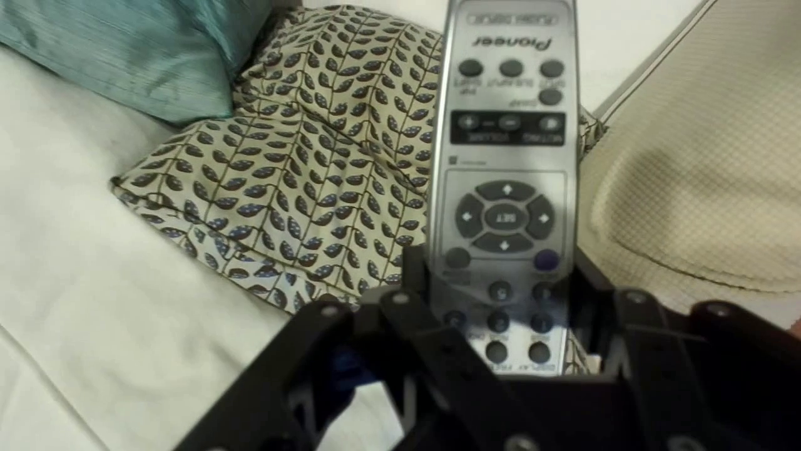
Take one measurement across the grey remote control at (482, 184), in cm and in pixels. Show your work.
Real size ≈ 4.5 cm
Edges: (431, 182), (576, 189)
Size in pixels = sqrt((576 - 431)^2 + (189 - 182)^2) = 145 px
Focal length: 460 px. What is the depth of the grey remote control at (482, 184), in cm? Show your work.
Depth = focal length * real size / size in pixels = 460 * 4.5 / 145 = 14.3 cm
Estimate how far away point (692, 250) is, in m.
0.422
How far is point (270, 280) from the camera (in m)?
0.405
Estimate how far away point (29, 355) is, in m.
0.346
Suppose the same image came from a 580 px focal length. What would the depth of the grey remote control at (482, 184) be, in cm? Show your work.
Depth = focal length * real size / size in pixels = 580 * 4.5 / 145 = 18.0 cm
